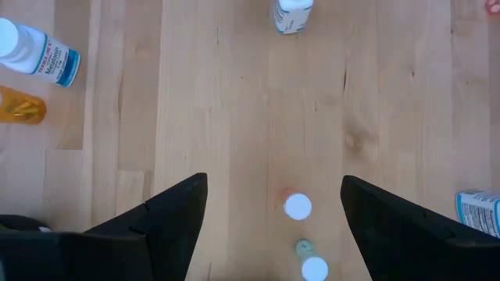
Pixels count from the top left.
Operator: A curtain is raised over the photo from its bottom edge. Which of the matt white cap at 298,206 or the orange bottle at 23,108 gets covered first?
Robot: the matt white cap
Operator: Sweeping your eyes across from the left edge, would the white bottle at 35,55 be seen before or after the midpoint?
Robot: before
Operator: If x runs from the photo's left edge rightward, is the matt white cap at 298,206's x minus the white bottle at 35,55's x positive?
Robot: yes
Operator: To make the matt white cap at 298,206's bounding box enclose the orange bottle at 23,108 as well, do you extend it on the left or right side?
Robot: left
